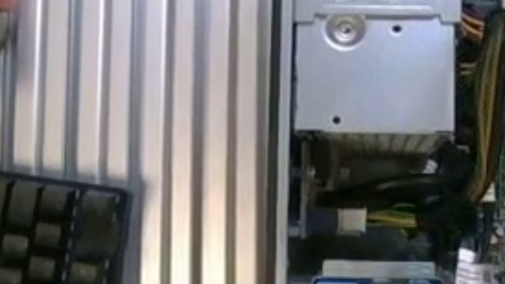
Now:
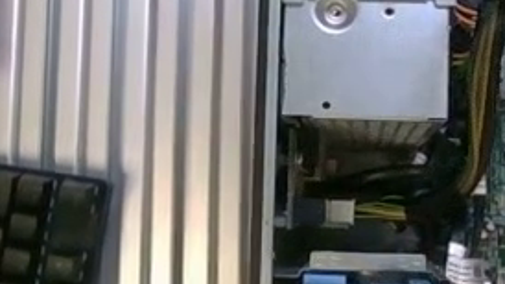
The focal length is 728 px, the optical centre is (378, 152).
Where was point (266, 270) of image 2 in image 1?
[280, 277]
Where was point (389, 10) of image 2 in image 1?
[397, 27]
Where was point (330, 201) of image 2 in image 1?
[343, 210]
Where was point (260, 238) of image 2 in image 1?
[275, 246]
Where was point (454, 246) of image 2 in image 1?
[464, 251]
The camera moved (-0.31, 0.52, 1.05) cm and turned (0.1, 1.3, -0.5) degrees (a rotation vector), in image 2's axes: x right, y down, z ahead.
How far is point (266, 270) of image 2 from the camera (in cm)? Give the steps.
In image 1: (280, 277)
Lens distortion: small
With the camera's turn undone = (280, 277) rotated by (-0.1, -1.3, 0.5) degrees = (262, 278)
Parallax in y = 278 - 270 = 8 px, too small to triangulate
Estimated depth ≈ 25.9 cm
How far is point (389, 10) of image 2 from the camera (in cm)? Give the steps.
In image 1: (397, 27)
Lens distortion: small
With the camera's turn undone = (397, 27) rotated by (-0.1, -1.3, 0.5) degrees = (382, 28)
Parallax in y = 28 - 10 = 18 px
Pixels from centre = 28 - 152 = -124 px
Depth = (focal length × move down - pixels from centre × move ahead) / parallax = (728 × 0.52 - (-124) × 1.05) / 18 = (378.56 - (-130.2)) / 18 = 508.76 / 18 = 28.3 cm
